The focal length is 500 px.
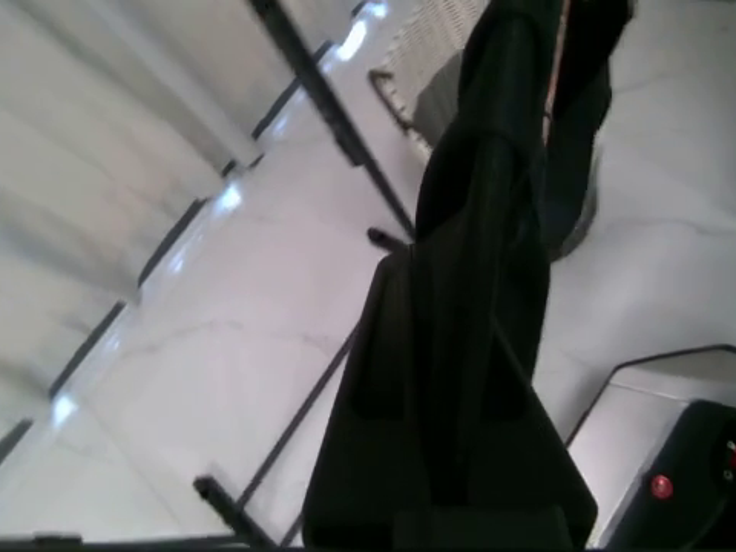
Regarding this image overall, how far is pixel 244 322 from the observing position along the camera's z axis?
4.284ft

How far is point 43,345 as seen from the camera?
1.380 meters

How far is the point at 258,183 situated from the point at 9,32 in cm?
66.2

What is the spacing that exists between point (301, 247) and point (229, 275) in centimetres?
22.5

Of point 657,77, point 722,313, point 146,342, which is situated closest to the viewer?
point 722,313

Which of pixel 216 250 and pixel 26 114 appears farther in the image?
pixel 216 250

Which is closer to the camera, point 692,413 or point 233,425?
point 692,413

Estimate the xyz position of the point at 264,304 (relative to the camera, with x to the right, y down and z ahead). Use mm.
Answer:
(-268, 75, 1305)

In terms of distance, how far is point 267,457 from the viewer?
1.128 meters

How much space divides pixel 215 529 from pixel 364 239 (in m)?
0.753

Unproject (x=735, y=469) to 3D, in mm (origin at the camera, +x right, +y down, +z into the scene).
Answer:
(535, 283, 710)

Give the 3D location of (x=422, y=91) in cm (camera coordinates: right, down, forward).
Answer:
(11.0, -36.9, 99.6)

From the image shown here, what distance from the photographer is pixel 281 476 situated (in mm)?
1097

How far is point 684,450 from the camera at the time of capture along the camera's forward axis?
652 mm

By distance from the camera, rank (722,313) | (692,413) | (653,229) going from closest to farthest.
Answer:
(692,413) → (722,313) → (653,229)

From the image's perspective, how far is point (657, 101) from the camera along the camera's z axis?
1139 millimetres

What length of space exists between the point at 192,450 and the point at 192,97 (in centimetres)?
87.7

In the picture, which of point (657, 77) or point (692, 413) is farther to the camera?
point (657, 77)

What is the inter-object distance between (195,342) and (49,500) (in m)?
0.552

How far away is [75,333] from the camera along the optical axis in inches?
55.89

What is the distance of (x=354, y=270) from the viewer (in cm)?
124.6

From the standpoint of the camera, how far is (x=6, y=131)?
110.7 cm

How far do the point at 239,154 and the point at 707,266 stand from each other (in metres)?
1.207
